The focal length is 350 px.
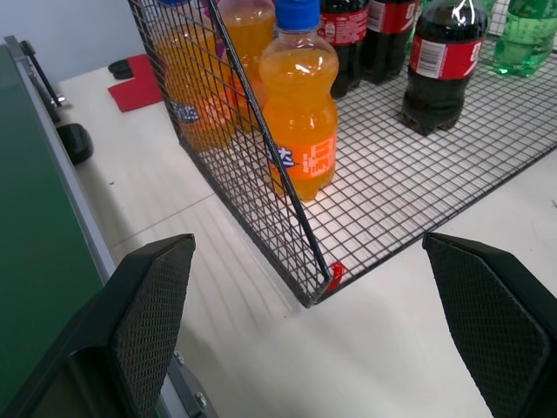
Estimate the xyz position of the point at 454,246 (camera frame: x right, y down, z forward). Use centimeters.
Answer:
(4.6, 0.9, 8.8)

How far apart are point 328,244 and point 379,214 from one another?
0.053 meters

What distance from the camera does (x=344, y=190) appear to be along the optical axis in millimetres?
316

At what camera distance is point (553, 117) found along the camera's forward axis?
0.359 m

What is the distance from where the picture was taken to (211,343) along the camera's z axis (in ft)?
0.757

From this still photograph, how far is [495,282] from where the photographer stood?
71 mm

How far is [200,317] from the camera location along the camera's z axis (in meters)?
0.245

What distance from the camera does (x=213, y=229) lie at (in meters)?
0.299

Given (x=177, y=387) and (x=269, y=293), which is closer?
(x=177, y=387)

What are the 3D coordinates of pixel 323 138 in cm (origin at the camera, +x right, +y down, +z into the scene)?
(3.4, -5.5, 26.0)

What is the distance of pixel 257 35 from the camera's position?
0.300 metres

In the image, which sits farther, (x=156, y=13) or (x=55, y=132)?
(x=55, y=132)

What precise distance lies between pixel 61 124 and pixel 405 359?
1.557ft

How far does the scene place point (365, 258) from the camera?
0.866 ft

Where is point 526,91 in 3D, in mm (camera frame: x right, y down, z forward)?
(291, -140, 395)

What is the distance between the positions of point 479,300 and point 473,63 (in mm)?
299

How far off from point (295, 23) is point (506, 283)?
0.197 meters

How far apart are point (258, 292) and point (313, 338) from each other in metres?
0.052

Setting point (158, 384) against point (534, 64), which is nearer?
point (158, 384)

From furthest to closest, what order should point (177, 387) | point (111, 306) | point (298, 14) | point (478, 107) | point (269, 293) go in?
point (478, 107) > point (269, 293) > point (298, 14) > point (177, 387) > point (111, 306)

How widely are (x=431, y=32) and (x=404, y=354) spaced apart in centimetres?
26.2

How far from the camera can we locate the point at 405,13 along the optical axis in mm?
363

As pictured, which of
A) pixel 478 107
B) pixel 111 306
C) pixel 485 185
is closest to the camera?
pixel 111 306
